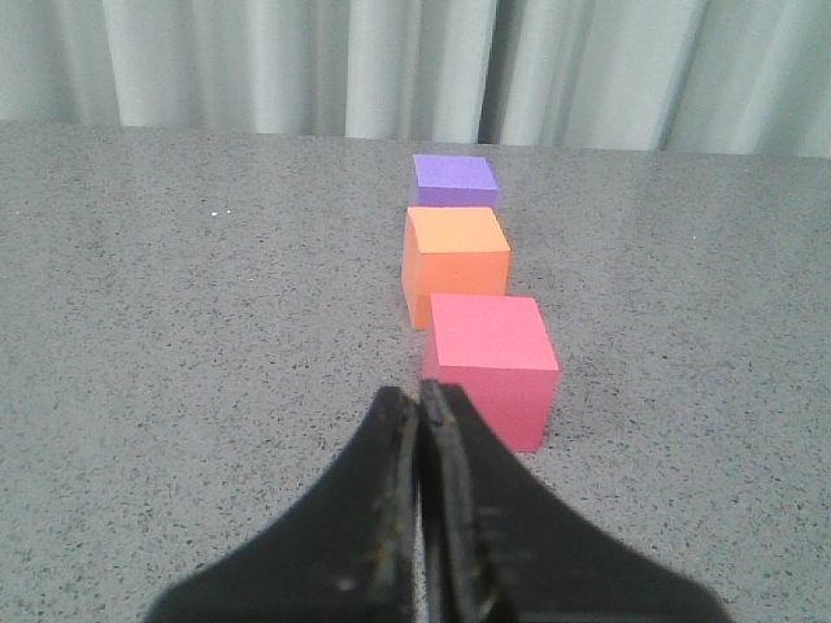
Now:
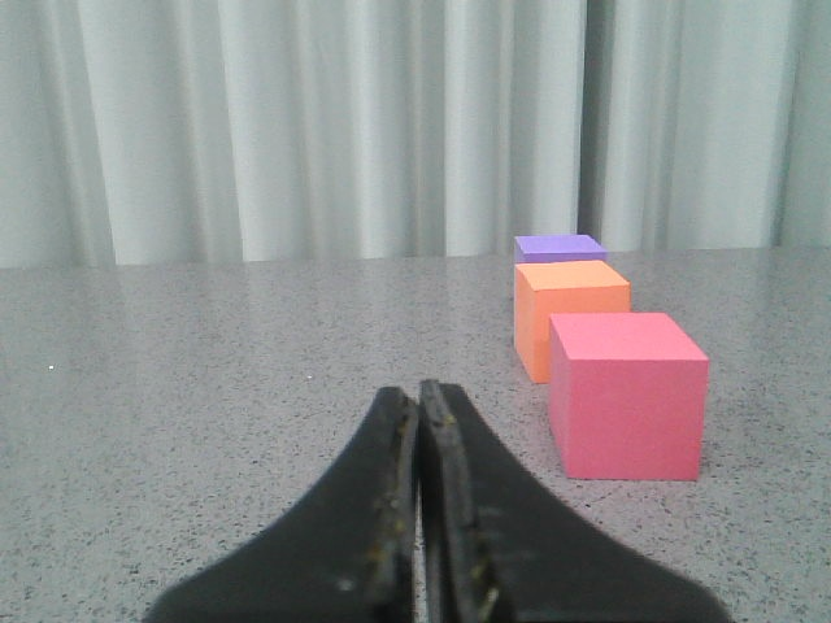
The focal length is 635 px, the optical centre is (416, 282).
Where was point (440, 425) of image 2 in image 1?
on the gripper
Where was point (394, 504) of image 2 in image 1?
on the gripper
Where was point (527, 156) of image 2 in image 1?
[437, 36]
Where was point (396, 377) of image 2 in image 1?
[285, 316]
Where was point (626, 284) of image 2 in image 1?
[507, 245]
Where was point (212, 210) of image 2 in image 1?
[80, 62]
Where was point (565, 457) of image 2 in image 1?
hidden
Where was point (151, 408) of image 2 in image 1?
[28, 348]
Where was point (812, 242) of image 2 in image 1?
[696, 145]
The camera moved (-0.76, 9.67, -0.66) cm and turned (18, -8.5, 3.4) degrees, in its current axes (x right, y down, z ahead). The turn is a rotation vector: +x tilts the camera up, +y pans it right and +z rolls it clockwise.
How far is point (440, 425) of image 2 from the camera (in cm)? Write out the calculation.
Same point in image 1: it moves with the camera, so can't triangulate
Depth by eye ≈ 10.2 cm
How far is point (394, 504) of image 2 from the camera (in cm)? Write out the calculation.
Same point in image 1: it moves with the camera, so can't triangulate
Depth by eye ≈ 7.8 cm
